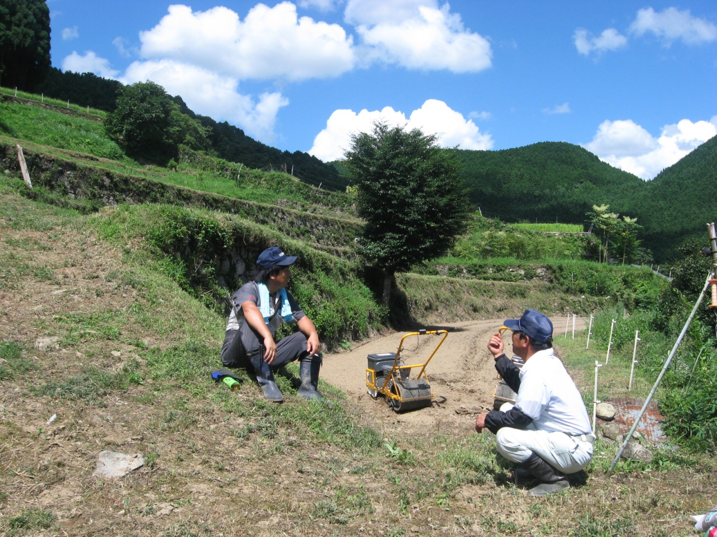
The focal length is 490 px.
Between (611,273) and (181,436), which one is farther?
(611,273)

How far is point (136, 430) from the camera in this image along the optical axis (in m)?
3.75

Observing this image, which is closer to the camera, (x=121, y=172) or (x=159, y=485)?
(x=159, y=485)

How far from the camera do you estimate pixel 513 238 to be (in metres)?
38.4

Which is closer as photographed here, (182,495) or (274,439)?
(182,495)

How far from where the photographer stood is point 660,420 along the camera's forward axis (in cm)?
545

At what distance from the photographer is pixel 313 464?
3.96m

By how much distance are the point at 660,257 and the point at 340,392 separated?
5075cm

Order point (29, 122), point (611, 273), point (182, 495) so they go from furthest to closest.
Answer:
point (611, 273), point (29, 122), point (182, 495)

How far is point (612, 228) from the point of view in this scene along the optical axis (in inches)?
1740

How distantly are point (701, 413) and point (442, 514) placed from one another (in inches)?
134

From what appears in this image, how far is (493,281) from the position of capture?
2825 cm

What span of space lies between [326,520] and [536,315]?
213cm

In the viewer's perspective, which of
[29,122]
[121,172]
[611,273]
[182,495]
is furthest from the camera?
[611,273]

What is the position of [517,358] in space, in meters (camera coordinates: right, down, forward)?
(2.43, 1.37, 7.43)

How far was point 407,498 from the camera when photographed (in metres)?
3.54

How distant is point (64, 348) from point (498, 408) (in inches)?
193

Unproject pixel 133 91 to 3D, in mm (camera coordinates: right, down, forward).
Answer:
(-11089, -8741, 23953)

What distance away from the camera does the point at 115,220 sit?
27.8 feet

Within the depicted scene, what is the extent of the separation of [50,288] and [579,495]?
6.11 m

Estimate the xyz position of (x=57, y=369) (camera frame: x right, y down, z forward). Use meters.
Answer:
(-2.67, 0.90, 4.30)

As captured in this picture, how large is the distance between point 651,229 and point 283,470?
59.4m

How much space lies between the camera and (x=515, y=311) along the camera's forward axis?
89.0 ft
